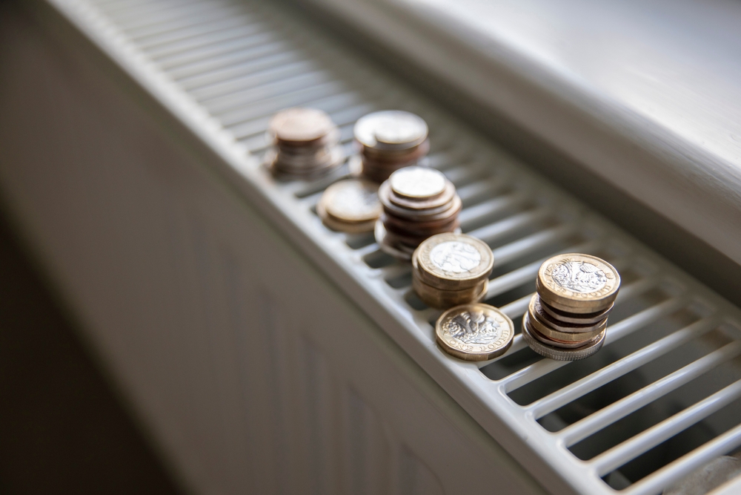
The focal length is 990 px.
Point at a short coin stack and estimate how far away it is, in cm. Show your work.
Location: (570, 306)
Opposite edges: (547, 357), (593, 256)
Span in pixels = sqrt((593 - 547)^2 + (357 - 256)^2) = 111 px
True span: about 3.2 cm
Distance from the camera = focal length * true span / span in pixels = 990 * 3.2 / 111 = 28.5 cm
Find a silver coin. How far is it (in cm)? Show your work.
Location: (558, 351)
Opposite edges: (522, 338), (596, 352)
Span in pixels = sqrt((596 - 522)^2 + (352 - 338)^2) = 75 px
True span: about 2.2 cm
Distance from the camera = focal length * true span / span in pixels = 990 * 2.2 / 75 = 29.0 cm
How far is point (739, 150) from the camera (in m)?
0.298
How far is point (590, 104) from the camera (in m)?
0.319
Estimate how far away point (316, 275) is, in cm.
33.2
